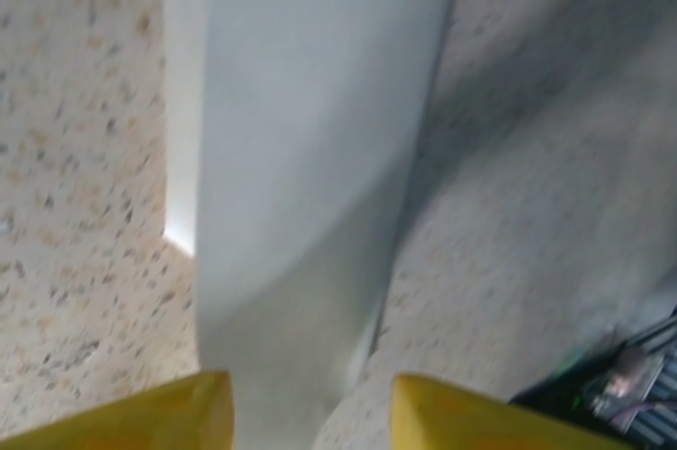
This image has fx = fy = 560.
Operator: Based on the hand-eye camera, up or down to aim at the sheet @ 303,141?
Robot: Up.
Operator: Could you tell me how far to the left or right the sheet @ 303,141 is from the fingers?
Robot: Left: 0.3 cm.
